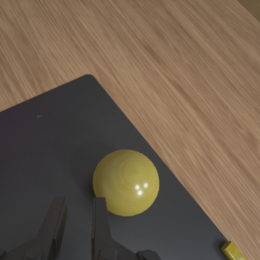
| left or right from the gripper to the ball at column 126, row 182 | right |
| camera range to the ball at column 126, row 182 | 18.4 centimeters |
